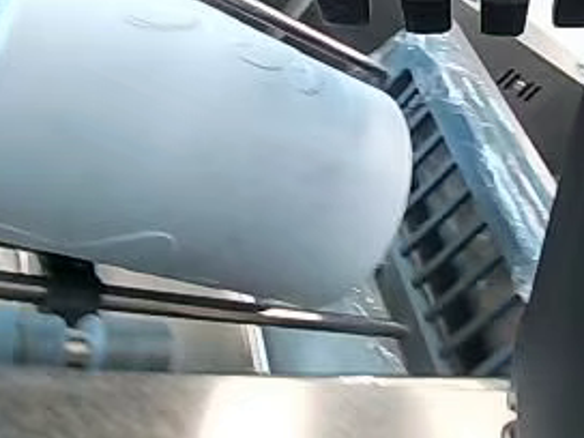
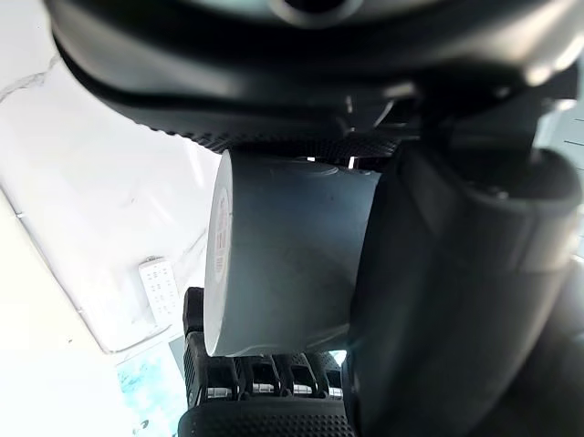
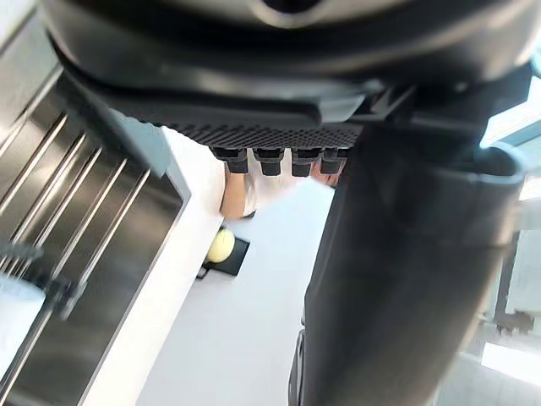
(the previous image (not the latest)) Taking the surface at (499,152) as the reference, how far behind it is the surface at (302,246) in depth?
The depth of the surface at (302,246) minus the depth of the surface at (499,152) comes out to 22 millimeters.
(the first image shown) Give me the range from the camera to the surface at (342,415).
The surface at (342,415) sits 134 millimeters from the camera.
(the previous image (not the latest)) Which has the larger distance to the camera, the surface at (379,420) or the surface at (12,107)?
In terms of distance to the camera, between the surface at (379,420) and the surface at (12,107) the larger belongs to the surface at (12,107).
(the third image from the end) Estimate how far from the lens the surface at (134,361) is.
The estimated depth of the surface at (134,361) from the camera is 145 millimeters.
